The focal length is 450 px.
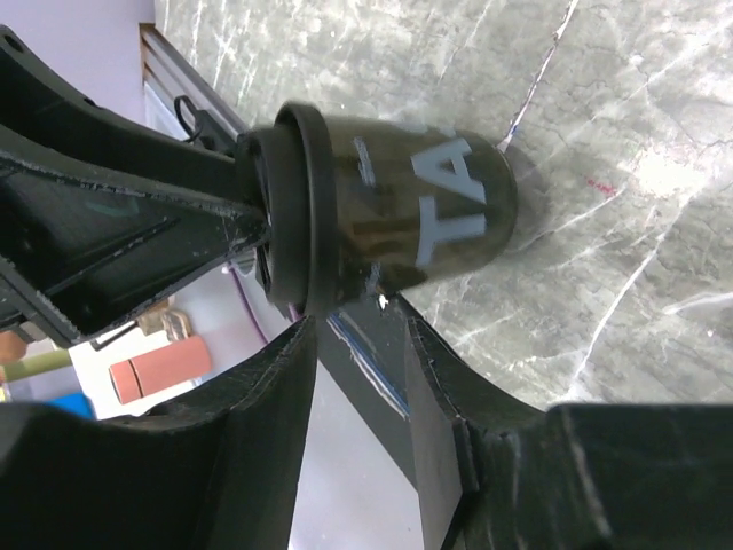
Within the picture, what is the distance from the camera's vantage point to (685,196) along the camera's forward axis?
160 millimetres

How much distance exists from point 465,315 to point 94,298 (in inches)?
7.20

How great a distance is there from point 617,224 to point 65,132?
0.757 ft

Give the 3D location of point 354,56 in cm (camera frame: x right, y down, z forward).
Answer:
(-1.3, -13.4, 27.8)

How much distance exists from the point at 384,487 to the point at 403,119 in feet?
0.96

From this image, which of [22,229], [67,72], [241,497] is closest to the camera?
[241,497]

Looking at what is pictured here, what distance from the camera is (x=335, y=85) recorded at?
0.982 ft

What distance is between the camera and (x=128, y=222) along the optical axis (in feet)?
0.52

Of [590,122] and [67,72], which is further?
[67,72]

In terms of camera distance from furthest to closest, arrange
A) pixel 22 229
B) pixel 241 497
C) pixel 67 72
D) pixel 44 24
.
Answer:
pixel 67 72 → pixel 44 24 → pixel 22 229 → pixel 241 497

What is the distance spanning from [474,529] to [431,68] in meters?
0.23

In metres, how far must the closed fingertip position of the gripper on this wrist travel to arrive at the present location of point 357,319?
0.20

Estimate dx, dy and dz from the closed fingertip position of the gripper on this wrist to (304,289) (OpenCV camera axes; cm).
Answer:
(-2.0, -1.2, 1.5)

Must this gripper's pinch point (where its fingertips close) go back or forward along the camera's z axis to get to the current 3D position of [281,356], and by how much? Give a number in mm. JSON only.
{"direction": "back", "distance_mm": 43}

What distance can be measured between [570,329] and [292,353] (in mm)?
148

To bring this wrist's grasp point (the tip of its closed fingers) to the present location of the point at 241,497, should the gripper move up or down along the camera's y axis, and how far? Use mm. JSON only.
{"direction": "down", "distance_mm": 17}

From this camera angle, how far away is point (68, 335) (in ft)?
0.53

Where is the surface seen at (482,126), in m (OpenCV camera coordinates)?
(0.053, -0.071, 0.219)

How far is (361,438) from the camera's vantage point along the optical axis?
38.3 cm

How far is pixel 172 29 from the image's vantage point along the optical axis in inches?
19.61

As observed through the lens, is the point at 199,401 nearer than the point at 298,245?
Yes

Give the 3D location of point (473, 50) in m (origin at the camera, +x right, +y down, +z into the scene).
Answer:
(0.047, -0.105, 0.212)

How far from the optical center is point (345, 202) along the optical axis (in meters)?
0.15

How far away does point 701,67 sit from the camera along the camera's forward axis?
147 millimetres

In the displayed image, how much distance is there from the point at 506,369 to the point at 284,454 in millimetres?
170

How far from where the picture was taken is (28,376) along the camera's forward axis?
2102 millimetres
